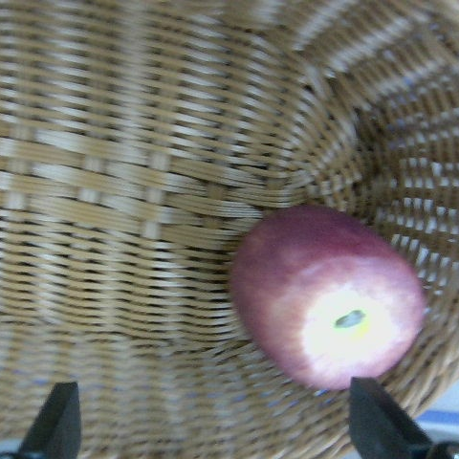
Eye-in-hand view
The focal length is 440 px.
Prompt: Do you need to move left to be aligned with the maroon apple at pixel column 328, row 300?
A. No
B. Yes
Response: A. No

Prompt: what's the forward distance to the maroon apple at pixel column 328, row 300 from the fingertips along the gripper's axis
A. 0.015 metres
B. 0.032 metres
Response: A. 0.015 metres

